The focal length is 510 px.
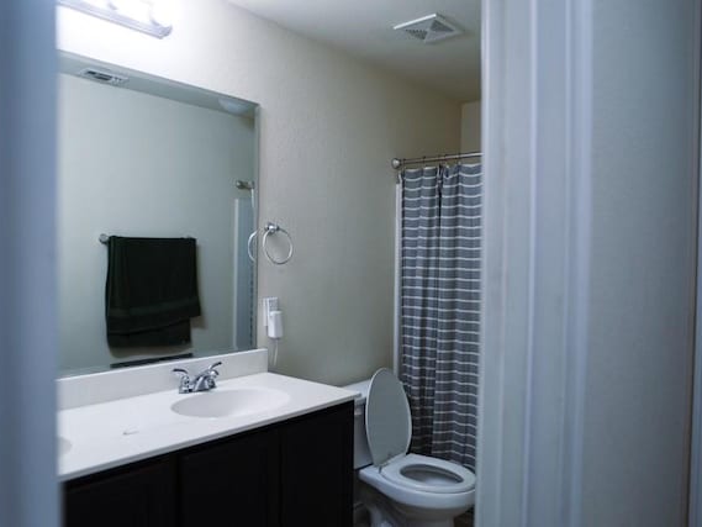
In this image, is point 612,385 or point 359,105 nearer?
point 612,385

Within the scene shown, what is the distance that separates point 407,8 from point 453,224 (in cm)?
112

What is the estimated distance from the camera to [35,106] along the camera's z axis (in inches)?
11.0

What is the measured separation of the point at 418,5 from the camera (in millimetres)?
2150

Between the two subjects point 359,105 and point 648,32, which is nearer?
point 648,32

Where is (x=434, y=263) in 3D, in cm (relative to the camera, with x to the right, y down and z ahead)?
(48, 0, 287)

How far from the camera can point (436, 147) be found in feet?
11.1

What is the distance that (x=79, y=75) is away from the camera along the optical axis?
69.5 inches

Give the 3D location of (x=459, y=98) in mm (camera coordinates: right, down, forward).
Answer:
(747, -1136, 3461)

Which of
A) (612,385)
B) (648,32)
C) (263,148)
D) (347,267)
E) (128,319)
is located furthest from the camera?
(347,267)

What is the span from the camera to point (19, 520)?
0.28 meters

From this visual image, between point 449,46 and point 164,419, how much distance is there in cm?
217

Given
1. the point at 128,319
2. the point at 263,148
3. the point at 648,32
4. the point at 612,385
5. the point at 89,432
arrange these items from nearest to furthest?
the point at 612,385 < the point at 648,32 < the point at 89,432 < the point at 128,319 < the point at 263,148

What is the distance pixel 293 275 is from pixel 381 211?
0.79 metres

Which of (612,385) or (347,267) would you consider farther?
(347,267)

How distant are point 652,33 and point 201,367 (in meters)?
1.85

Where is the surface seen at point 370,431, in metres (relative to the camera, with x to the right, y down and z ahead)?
(0.09, 0.78, 2.36)

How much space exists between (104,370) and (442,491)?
55.5 inches

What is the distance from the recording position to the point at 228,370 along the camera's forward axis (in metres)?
2.15

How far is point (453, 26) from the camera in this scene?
2.34 meters

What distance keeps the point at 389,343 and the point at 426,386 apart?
1.10ft

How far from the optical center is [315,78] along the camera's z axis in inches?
100

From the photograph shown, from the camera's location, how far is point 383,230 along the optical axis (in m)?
3.00
